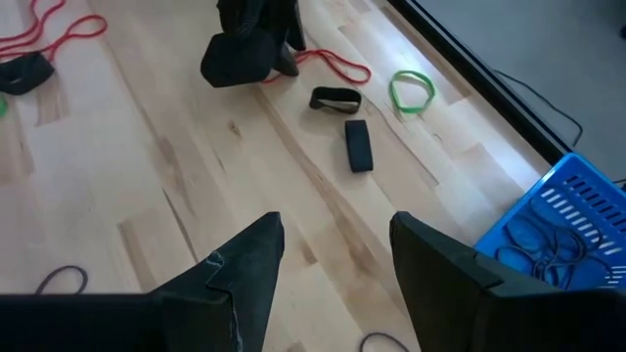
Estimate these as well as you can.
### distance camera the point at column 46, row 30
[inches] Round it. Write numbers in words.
Fourteen inches.

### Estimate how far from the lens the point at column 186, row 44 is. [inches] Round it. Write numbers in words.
Fourteen inches.

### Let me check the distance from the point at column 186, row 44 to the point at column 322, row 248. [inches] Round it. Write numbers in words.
Eleven inches.

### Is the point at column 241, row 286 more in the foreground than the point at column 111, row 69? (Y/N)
Y.

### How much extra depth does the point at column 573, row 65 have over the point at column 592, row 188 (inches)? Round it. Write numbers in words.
Fifty-seven inches.

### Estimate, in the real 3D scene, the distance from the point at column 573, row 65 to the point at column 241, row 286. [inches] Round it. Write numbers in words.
Ninety-one inches.

